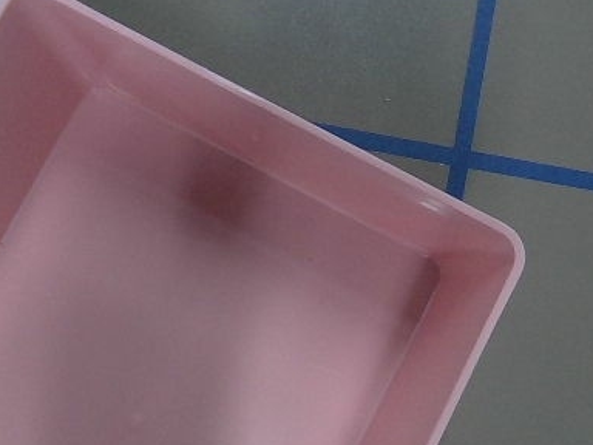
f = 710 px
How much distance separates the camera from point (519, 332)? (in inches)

15.3 in

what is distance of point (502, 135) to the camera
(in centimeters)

40.2 cm

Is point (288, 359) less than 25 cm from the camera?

nope

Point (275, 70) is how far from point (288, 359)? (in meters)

0.160 m

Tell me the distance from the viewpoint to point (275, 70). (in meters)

0.404 m

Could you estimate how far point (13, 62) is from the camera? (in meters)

0.322 m

